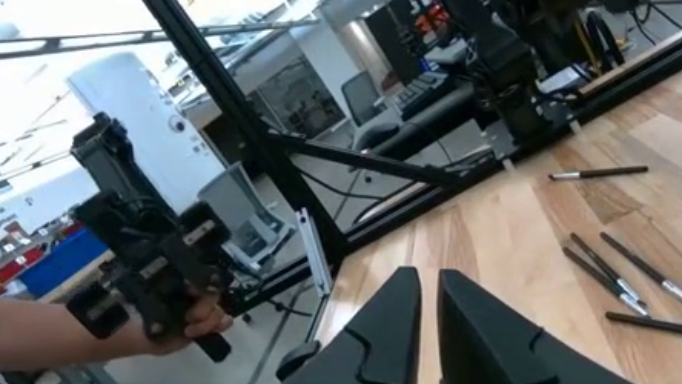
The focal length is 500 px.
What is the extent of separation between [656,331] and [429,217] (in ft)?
1.521

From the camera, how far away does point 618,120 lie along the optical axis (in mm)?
636

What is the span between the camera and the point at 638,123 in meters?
0.591

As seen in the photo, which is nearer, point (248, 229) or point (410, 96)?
point (410, 96)

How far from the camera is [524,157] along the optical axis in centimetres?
72.5

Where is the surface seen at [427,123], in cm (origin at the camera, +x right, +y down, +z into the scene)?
(20.0, -15.5, 113.4)

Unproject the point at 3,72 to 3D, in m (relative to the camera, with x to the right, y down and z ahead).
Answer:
(-2.730, -0.965, 4.302)

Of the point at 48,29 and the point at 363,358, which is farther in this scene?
the point at 48,29

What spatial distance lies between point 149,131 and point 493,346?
392.2 centimetres

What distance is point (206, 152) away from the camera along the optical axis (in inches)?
149.84

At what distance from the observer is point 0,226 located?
409.9cm

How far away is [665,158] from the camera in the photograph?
483mm

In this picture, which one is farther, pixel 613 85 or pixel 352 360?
pixel 613 85

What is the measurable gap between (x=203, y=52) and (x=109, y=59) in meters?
3.376

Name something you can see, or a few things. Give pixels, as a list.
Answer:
- hand-held controller (151, 309)

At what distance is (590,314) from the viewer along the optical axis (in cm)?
36.0

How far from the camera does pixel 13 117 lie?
437.5cm

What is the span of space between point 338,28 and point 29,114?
2.943 meters
